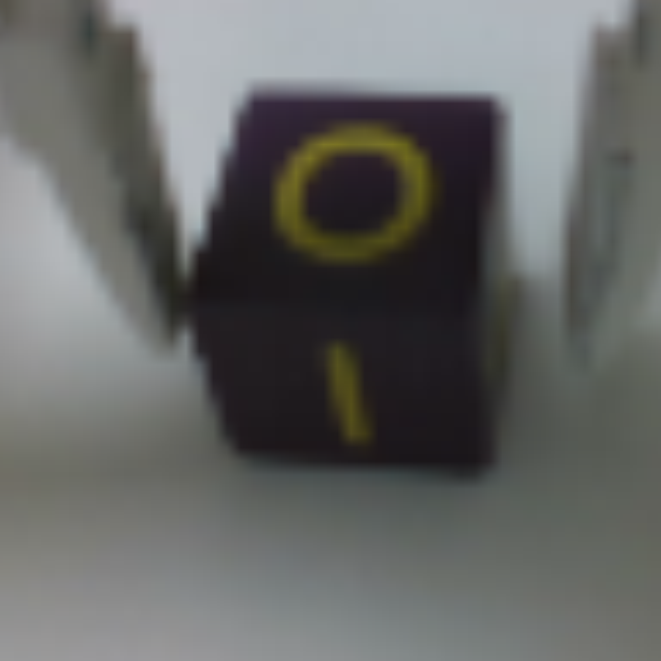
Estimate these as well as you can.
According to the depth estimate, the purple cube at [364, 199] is seven inches from the camera.
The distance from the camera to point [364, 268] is seven inches.
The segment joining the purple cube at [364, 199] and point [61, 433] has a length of two inches.
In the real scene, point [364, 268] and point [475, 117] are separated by one inch, point to point.
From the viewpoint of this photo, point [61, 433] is eight inches away.
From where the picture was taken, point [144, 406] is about eight inches away.
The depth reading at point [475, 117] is eight inches.
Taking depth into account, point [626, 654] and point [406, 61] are four inches apart.
